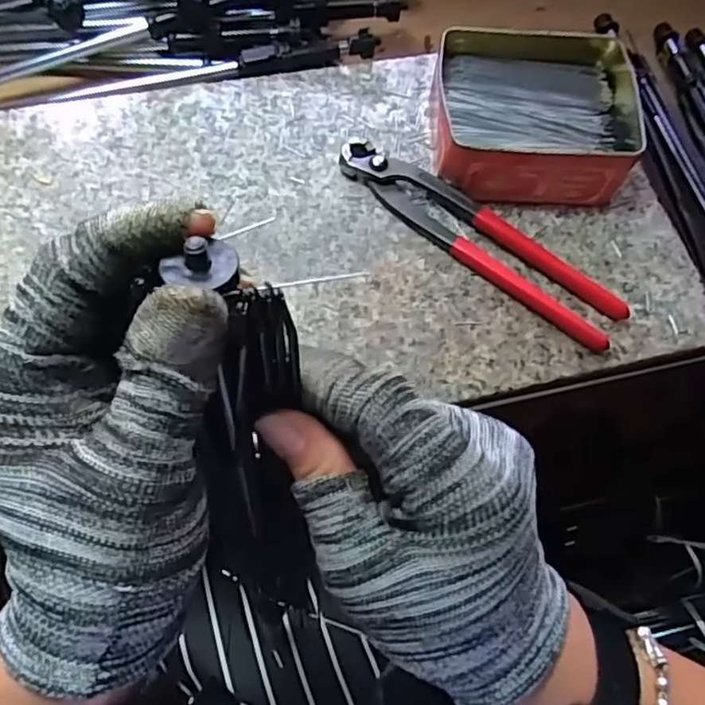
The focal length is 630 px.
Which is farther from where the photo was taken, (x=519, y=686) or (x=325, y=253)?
(x=325, y=253)

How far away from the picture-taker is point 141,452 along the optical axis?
0.149 metres

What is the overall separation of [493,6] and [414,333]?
0.323m

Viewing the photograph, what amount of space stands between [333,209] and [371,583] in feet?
0.873

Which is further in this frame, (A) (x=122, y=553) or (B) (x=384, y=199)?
(B) (x=384, y=199)

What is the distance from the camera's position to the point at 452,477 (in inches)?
6.53

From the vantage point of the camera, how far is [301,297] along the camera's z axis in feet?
1.206

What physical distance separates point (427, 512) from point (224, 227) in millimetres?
263

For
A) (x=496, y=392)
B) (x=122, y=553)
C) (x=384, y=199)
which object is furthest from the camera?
(x=384, y=199)

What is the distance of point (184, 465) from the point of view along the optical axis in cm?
15.6

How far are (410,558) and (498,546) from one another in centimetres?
2.5

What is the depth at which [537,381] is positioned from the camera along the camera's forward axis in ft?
1.169

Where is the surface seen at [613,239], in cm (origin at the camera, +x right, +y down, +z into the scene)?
(16.6, -7.2, 39.8)

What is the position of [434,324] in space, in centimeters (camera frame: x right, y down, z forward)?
(4.8, -1.7, 36.7)

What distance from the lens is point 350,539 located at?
0.595ft

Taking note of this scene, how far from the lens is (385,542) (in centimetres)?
18.0

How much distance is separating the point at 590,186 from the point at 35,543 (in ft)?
1.179

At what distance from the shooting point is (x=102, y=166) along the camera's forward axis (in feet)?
1.299

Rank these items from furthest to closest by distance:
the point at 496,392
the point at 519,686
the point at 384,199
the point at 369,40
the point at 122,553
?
1. the point at 369,40
2. the point at 384,199
3. the point at 496,392
4. the point at 519,686
5. the point at 122,553

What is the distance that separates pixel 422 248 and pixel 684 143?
21.5cm

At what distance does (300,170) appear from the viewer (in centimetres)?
40.5

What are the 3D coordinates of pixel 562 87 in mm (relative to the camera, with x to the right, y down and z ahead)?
(139, -175, 414)
